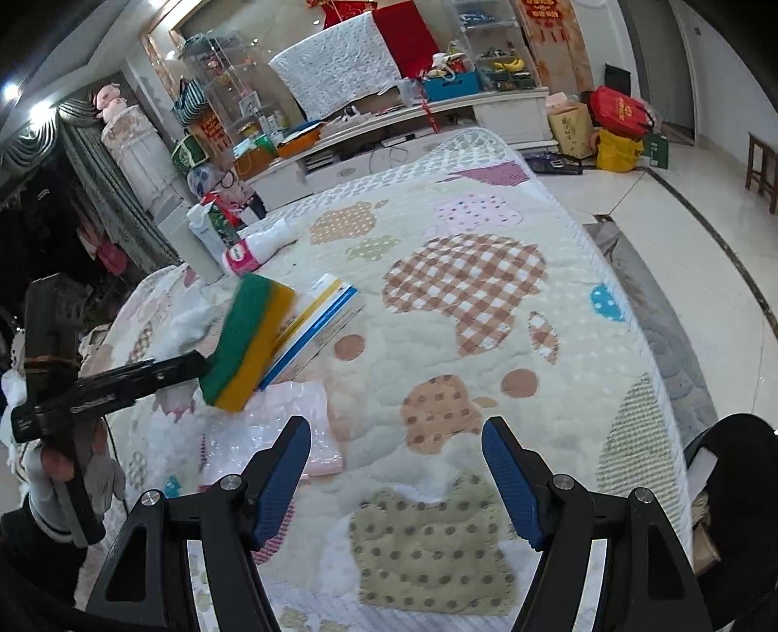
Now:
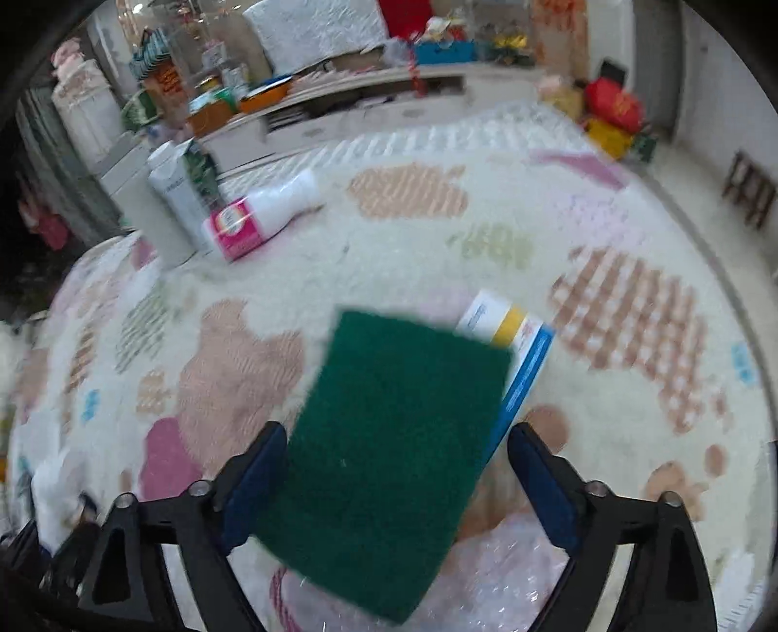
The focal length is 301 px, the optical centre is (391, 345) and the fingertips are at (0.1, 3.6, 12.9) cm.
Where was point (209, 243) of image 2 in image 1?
[226, 268]
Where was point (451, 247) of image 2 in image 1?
[346, 254]
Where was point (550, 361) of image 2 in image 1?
[369, 310]
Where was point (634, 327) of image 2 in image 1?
[449, 282]
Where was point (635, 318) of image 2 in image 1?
[453, 276]
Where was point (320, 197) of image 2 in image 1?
[294, 234]
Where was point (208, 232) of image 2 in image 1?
[224, 261]
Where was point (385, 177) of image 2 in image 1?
[337, 214]
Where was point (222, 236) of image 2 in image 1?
[232, 263]
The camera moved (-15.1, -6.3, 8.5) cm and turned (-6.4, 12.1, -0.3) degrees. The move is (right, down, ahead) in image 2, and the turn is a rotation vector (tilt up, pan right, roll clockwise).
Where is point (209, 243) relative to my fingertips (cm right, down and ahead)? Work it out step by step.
Match in image 1: (226, 268)
Lens distortion: too large to triangulate
Depth ≈ 21.5 cm
Right of the camera ≈ -15.7 cm
Down from the camera ≈ -8.9 cm
From the fingertips = (right, down, depth) - fingertips = (-15.7, -8.9, 21.5) - (0.1, 3.6, 12.9) = (-15.8, -12.5, 8.6) cm
Would the fingertips close on that exact spot? no
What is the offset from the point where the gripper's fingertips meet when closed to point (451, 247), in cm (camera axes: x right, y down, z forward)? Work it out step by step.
Match in image 1: (346, 254)
Lens distortion: small
With the camera's turn undone = (346, 254) rotated by (6.4, -12.1, 0.3) degrees = (275, 209)
Parallax in x = 275 - 451 = -176 px
Pixels from centre = 275 - 391 = -116 px
Depth = (focal length × move right - pixels from centre × move ahead) / parallax = (301 × (-15.1) - (-116) × 8.5) / (-176) = (-4545.1 - (-986)) / (-176) = -3559.1 / (-176) = 20.2 cm
Right of the camera ≈ 4.3 cm
Down from the camera ≈ -7.0 cm
From the fingertips = (right, down, depth) - fingertips = (4.3, -7.0, 20.2) - (0.1, 3.6, 12.9) = (4.2, -10.6, 7.3) cm
Would the fingertips close on that exact spot? no
